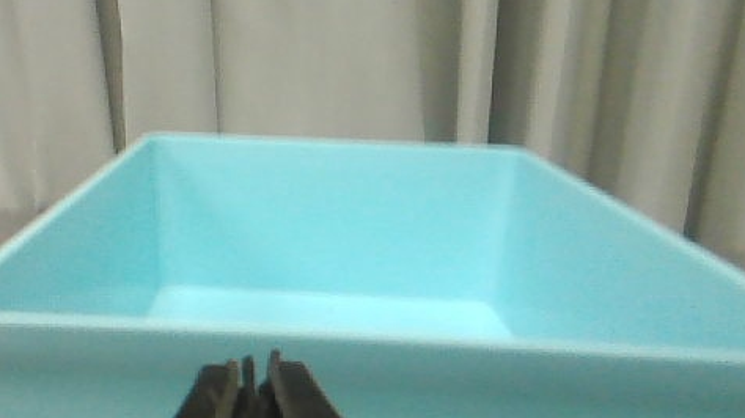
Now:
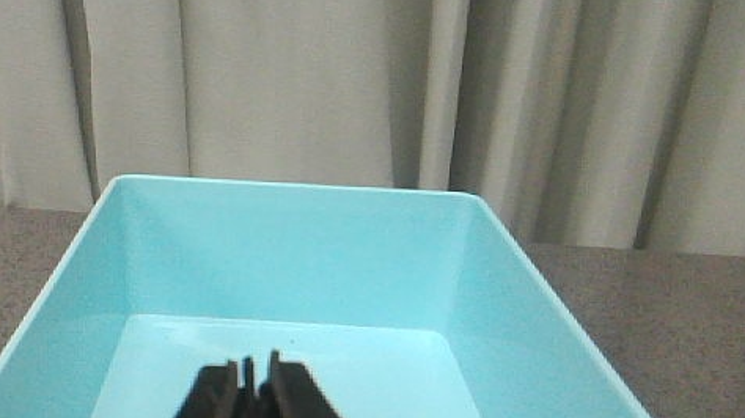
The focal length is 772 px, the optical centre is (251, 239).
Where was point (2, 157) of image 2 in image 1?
[32, 156]
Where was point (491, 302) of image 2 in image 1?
[543, 246]
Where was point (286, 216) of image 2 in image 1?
[322, 177]
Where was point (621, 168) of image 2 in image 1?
[666, 154]
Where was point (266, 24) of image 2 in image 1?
[297, 11]
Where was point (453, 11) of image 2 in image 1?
out of view
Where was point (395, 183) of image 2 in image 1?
hidden
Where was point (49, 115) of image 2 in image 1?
[80, 110]
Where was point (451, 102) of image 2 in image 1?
[486, 87]
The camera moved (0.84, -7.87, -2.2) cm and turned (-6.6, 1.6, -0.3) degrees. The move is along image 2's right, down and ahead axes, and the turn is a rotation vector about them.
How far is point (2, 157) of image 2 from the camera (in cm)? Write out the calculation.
Same point in image 1: (32, 156)
Lens distortion: small
With the camera's turn undone = (32, 156) rotated by (6.6, -1.6, 0.3) degrees = (5, 62)
Disparity in y = 62 − 157 = -95 px
Pixels from centre = 62 − 239 = -177 px
Depth = (focal length × move down − pixels from centre × move ahead) ÷ disparity = (772 × (-7.87) − (-177) × (-2.2)) ÷ (-95) = (-6075.64 − 389.4) ÷ (-95) = -6465.04 ÷ (-95) = 68.1 cm
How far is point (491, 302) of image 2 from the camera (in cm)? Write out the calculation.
Same point in image 1: (543, 246)
Lens distortion: small
With the camera's turn undone = (543, 246) rotated by (6.6, -1.6, 0.3) degrees = (520, 159)
Disparity in y = 159 − 302 = -143 px
Pixels from centre = 159 − 239 = -80 px
Depth = (focal length × move down − pixels from centre × move ahead) ÷ disparity = (772 × (-7.87) − (-80) × (-2.2)) ÷ (-143) = (-6075.64 − 176) ÷ (-143) = -6251.64 ÷ (-143) = 43.7 cm
